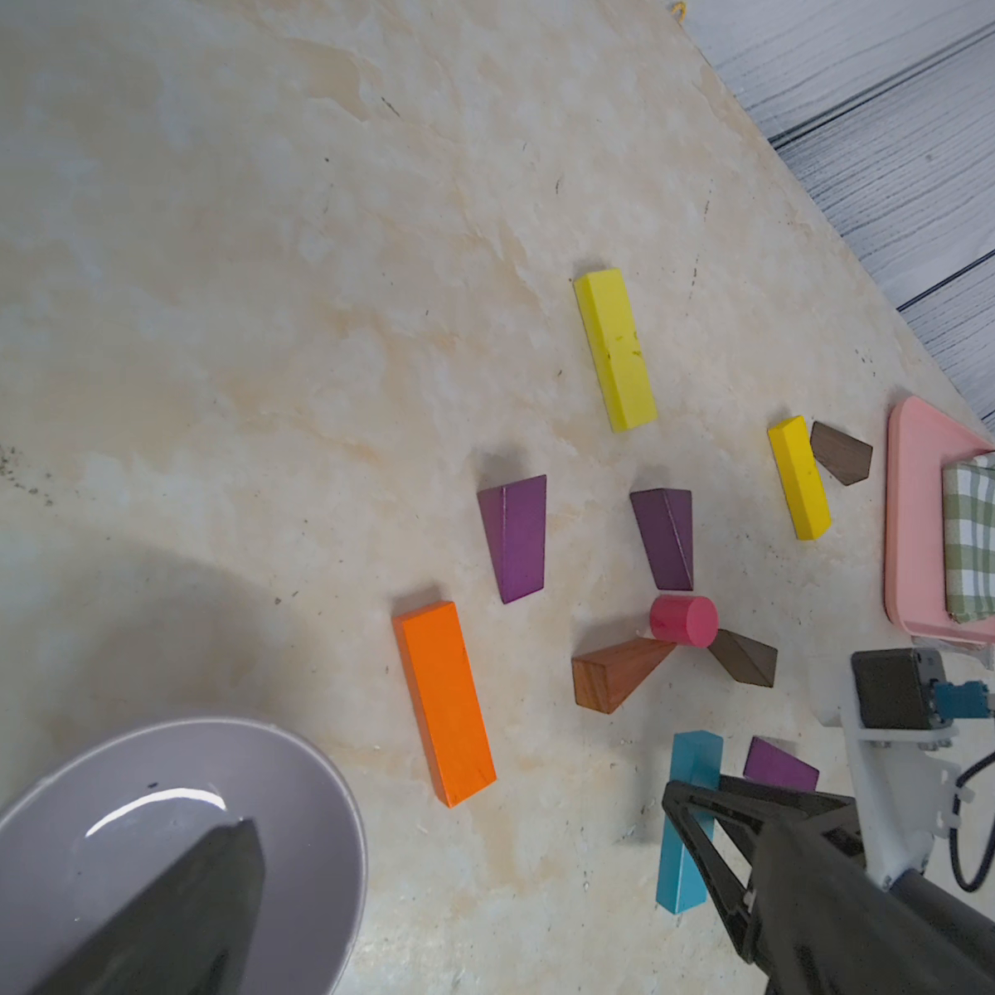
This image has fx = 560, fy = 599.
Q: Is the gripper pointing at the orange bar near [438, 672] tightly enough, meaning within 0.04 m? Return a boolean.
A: False
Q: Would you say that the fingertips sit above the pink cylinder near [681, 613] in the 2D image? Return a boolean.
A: False
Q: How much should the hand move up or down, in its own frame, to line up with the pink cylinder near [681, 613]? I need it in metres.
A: Down by 0.110 m
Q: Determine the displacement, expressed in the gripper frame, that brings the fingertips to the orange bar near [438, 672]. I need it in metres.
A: Left by 0.027 m, then down by 0.091 m, then forward by 0.147 m
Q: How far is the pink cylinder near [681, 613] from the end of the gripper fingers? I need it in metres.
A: 0.271 m
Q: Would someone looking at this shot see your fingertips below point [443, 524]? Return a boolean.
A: True
